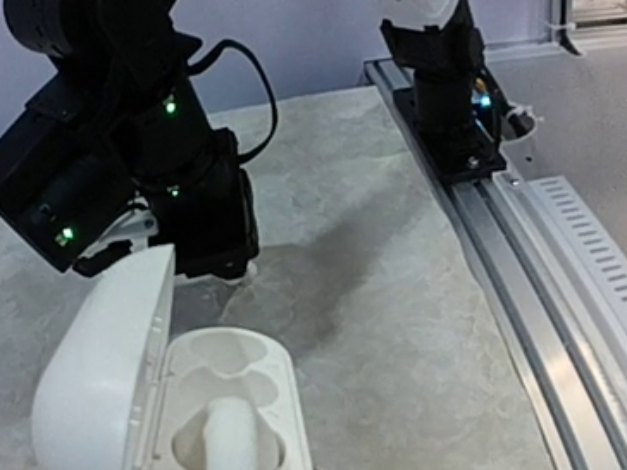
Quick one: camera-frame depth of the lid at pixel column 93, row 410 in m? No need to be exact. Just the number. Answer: 0.06
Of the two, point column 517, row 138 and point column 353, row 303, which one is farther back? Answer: point column 517, row 138
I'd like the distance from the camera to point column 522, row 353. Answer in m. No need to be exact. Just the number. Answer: 0.38
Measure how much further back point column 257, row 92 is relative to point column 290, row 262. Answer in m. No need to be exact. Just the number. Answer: 0.30
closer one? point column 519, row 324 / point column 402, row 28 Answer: point column 519, row 324
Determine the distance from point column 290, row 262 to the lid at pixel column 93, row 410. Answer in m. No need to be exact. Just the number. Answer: 0.42
